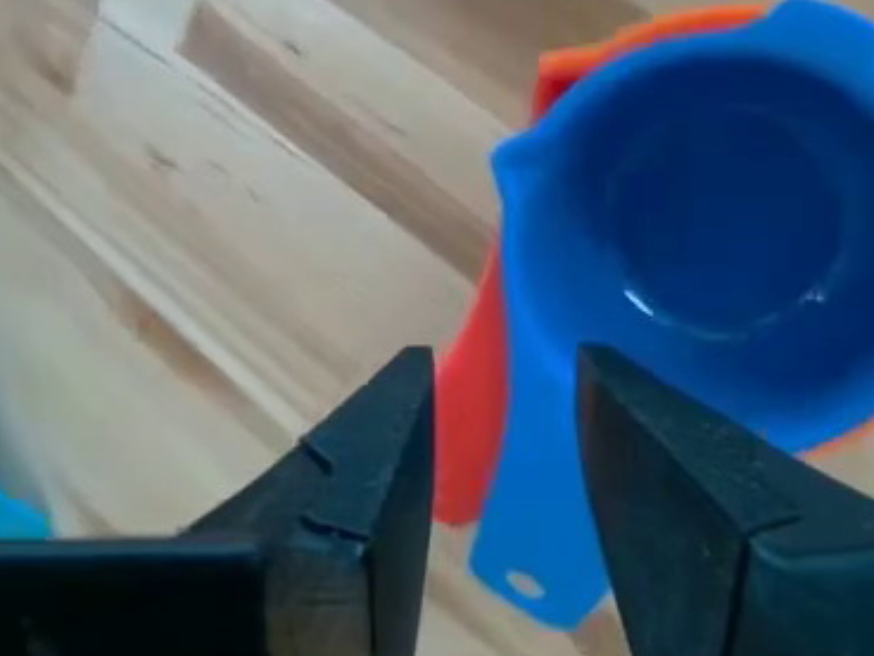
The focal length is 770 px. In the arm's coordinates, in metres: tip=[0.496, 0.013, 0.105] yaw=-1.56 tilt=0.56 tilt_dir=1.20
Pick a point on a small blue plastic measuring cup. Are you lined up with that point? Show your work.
Small blue plastic measuring cup: at (727, 196)
Going straight down, the gripper lands at: (653, 281)
Error right in the picture ~ 0.015 m
Error up in the picture ~ 0.021 m
Picture right, in the arm's axes = (cos(yaw), sin(yaw)) = (cos(-1.56), sin(-1.56)) = (0.011, -1.000)
Picture up, in the arm's axes = (-sin(yaw), cos(yaw)) = (1.000, 0.011)
Move = error right * picture right + error up * picture up = 0.015 * (0.011, -1.000) + 0.021 * (1.000, 0.011) = (0.021, -0.015) m
New position = tip + move = (0.496, 0.013) + (0.021, -0.015) = (0.517, -0.002) m
Distance to move = sqrt(0.021**2 + (-0.015)**2) = 0.026 m
Lined up (within 0.02 m)? 0.026 >= 0.02, so no
